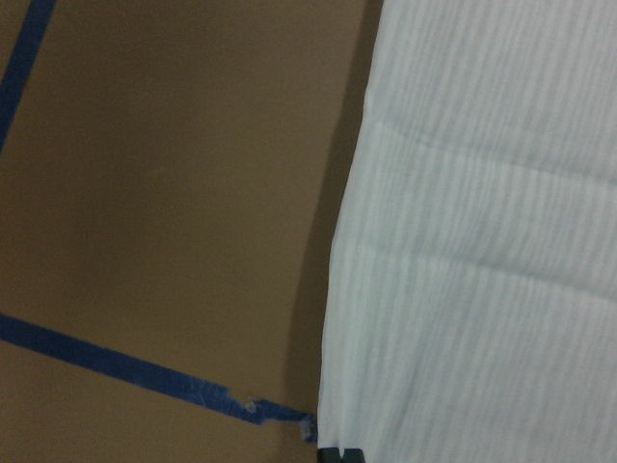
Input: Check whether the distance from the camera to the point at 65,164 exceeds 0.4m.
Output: No.
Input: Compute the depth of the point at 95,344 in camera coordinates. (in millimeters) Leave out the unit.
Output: 190
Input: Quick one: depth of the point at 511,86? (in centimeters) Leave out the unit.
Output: 19.7
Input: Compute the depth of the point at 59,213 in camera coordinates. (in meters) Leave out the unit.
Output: 0.190
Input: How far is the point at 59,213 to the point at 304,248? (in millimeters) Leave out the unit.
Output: 105
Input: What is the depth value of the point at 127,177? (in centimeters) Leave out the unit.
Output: 19.2
